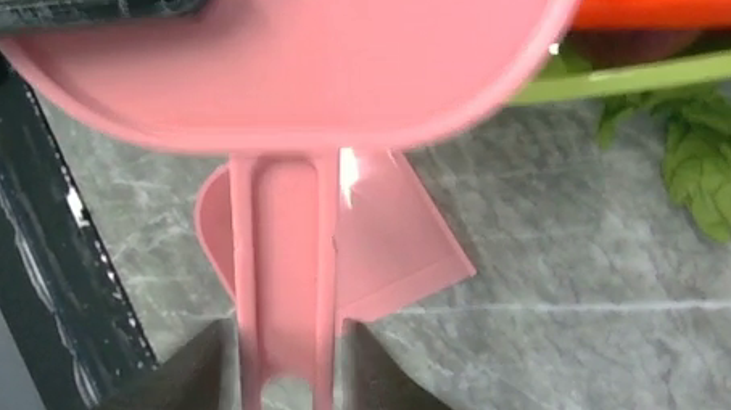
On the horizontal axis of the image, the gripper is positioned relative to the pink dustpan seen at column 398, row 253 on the left.
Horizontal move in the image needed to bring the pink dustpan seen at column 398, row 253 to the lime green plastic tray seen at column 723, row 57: right.
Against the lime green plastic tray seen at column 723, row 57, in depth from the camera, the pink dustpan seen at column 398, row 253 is farther.
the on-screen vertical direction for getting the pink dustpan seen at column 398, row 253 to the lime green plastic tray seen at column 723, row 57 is up
